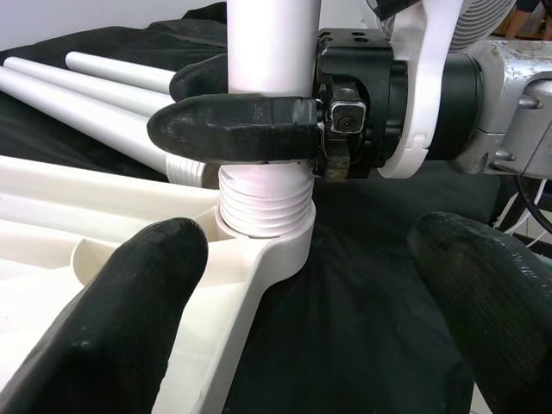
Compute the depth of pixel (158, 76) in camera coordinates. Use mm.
346
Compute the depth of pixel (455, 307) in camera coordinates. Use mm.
77
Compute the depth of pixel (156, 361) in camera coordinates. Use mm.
66
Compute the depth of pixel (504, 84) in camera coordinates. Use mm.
128
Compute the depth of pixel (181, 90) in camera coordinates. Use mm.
177
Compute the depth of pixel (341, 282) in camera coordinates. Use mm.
199
